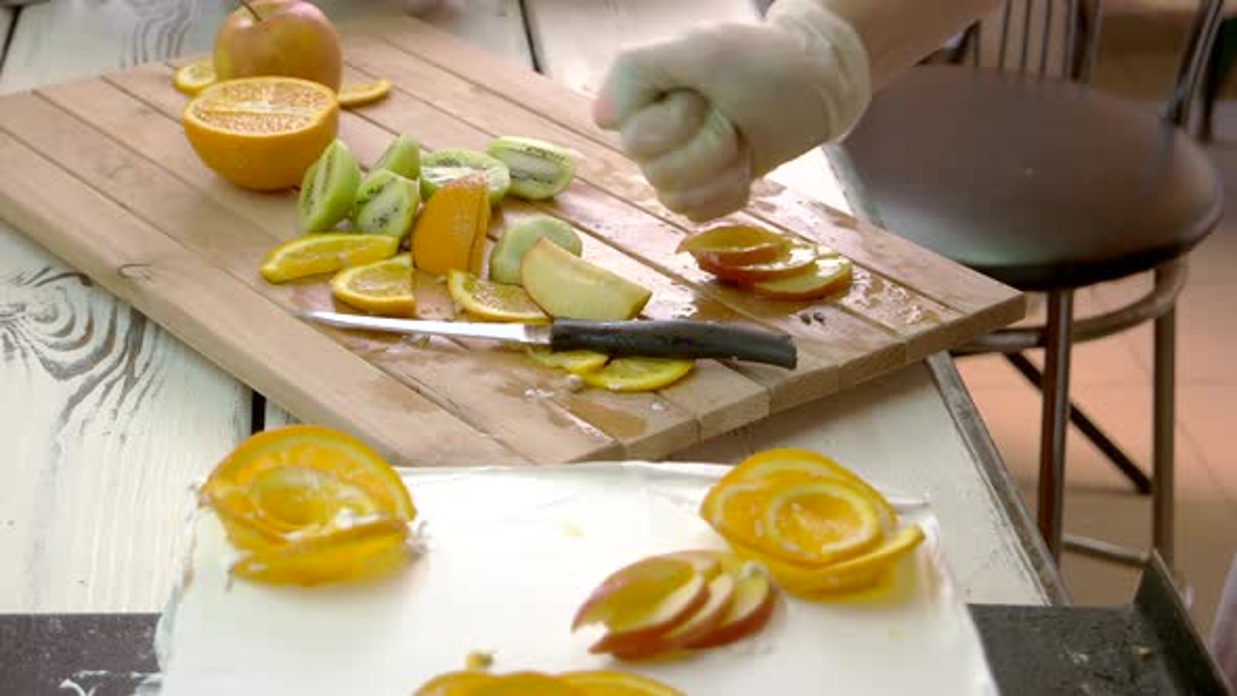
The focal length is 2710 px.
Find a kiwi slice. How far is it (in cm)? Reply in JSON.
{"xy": [525, 242], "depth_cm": 129.4}
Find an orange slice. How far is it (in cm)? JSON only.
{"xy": [309, 506], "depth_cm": 94.6}
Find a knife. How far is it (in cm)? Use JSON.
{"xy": [600, 336], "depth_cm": 120.5}
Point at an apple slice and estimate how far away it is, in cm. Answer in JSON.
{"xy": [644, 600], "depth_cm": 90.6}
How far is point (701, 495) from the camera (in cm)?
97.2
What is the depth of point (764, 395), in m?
1.187
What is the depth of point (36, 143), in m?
1.441
